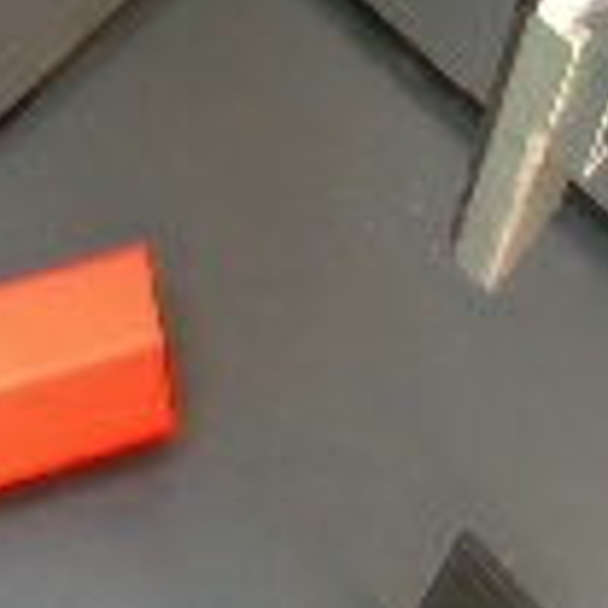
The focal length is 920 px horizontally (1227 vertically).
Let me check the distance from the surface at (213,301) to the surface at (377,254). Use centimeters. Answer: 6.1 cm
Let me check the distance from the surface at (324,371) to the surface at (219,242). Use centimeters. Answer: 5.3 cm
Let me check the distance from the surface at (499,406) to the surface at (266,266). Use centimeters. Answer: 8.8 cm
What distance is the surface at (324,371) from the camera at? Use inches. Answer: 12.6 in
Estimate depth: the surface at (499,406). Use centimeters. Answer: 31.9 cm
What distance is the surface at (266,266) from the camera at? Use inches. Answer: 13.1 in
